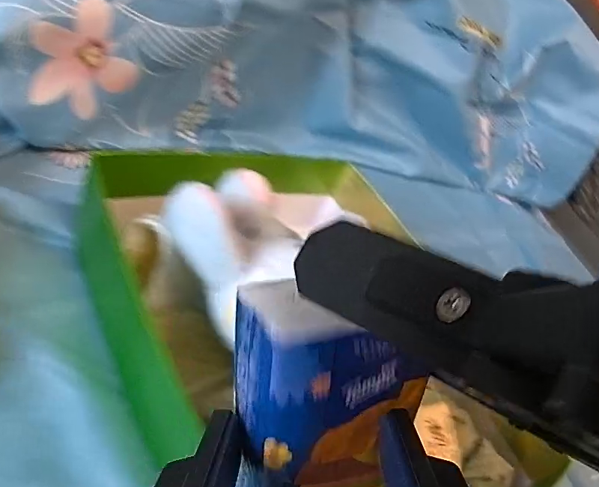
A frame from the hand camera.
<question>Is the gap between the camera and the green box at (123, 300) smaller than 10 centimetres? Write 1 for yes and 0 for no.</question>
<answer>0</answer>
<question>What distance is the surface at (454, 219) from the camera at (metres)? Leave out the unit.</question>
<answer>0.562</answer>
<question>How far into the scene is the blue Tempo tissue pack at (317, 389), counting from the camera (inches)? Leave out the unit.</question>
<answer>3.9</answer>
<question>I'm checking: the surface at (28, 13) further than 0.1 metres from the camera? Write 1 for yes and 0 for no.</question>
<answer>1</answer>
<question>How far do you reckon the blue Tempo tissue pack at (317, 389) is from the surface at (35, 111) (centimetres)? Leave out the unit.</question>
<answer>30.8</answer>
